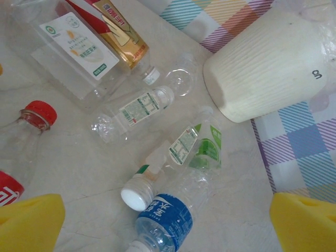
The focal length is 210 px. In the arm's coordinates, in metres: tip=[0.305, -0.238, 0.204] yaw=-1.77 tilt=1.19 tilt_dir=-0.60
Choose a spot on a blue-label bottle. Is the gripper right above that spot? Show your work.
Blue-label bottle: at (163, 221)
Spot straight below the gripper: (39, 234)
Gap right in the picture: about 0.111 m
Gap up in the picture: about 0.016 m
Picture right, in the arm's axes = (cos(yaw), sin(yaw)) = (cos(-1.77), sin(-1.77)) = (-0.198, -0.980)
Picture up, in the arm's axes = (-sin(yaw), cos(yaw)) = (0.980, -0.198)
Move = gap right * picture right + gap up * picture up = 0.111 * (-0.198, -0.980) + 0.016 * (0.980, -0.198) = (-0.006, -0.112) m
Goal = tip + move = (0.305, -0.238) + (-0.006, -0.112) = (0.299, -0.350) m
Distance to move = sqrt((-0.006)^2 + (-0.112)^2) = 0.112 m
Lined up (within 0.02 m)? 0.112 >= 0.02, so no
